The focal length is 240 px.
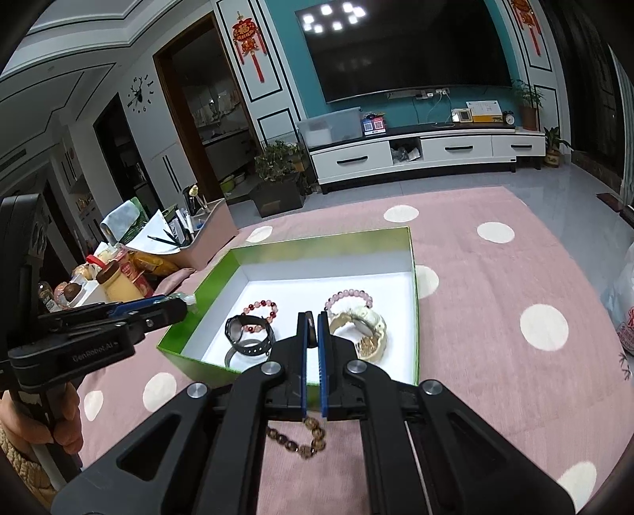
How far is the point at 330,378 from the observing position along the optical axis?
77 millimetres

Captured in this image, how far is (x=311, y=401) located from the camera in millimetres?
191

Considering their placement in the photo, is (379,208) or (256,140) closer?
(379,208)

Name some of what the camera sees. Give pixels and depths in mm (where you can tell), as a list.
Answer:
- brown wooden bead bracelet (305, 440)
- black wristwatch (250, 335): 311 mm

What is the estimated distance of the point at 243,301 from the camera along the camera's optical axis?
37.6 cm

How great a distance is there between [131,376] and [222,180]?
10.505ft

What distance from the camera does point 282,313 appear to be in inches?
12.99

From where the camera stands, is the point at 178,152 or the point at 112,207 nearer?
the point at 178,152

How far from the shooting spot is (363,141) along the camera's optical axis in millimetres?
1595

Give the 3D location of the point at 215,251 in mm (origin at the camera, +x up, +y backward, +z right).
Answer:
(13, -557, -238)

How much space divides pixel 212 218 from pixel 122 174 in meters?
3.845

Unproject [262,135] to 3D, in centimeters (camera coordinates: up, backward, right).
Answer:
(111.2, -200.7, -47.0)

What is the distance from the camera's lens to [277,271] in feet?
1.249

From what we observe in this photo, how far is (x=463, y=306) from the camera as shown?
24.6 centimetres

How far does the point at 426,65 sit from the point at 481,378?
82.90 inches

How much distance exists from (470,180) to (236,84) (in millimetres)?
2123

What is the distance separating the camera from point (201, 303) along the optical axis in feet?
1.013

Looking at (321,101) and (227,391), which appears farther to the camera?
(321,101)
